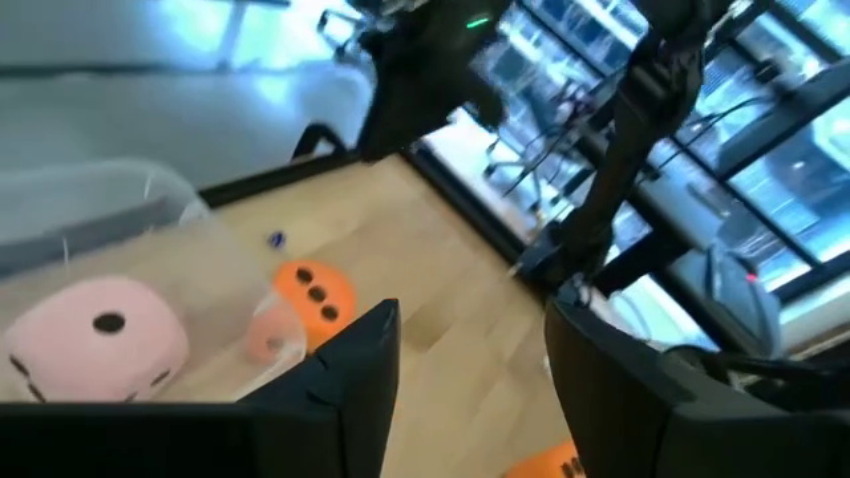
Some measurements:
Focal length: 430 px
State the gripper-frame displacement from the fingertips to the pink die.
Left: 22.3 centimeters, then down: 9.8 centimeters, then forward: 13.6 centimeters.
